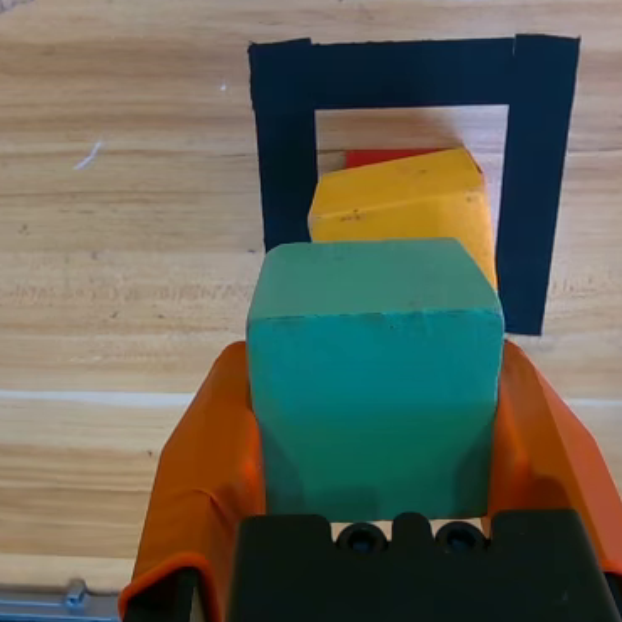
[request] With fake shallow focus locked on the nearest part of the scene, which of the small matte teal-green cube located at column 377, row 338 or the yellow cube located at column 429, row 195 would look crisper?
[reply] the small matte teal-green cube
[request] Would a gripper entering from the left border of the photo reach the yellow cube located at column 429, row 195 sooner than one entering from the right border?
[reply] no
